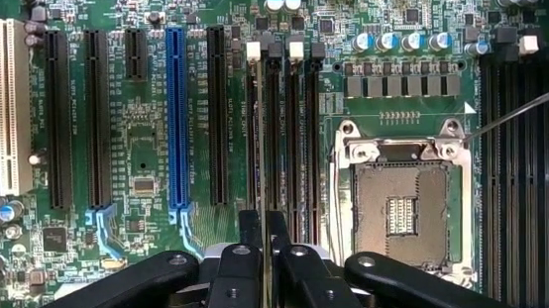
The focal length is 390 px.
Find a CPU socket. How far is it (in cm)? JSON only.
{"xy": [405, 212], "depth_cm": 20.5}
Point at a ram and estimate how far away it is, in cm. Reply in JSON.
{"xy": [262, 168], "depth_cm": 19.3}
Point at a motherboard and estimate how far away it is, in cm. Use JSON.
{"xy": [144, 168], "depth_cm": 20.4}
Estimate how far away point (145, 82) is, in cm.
20.4
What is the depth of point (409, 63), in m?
0.204
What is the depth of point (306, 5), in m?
0.204
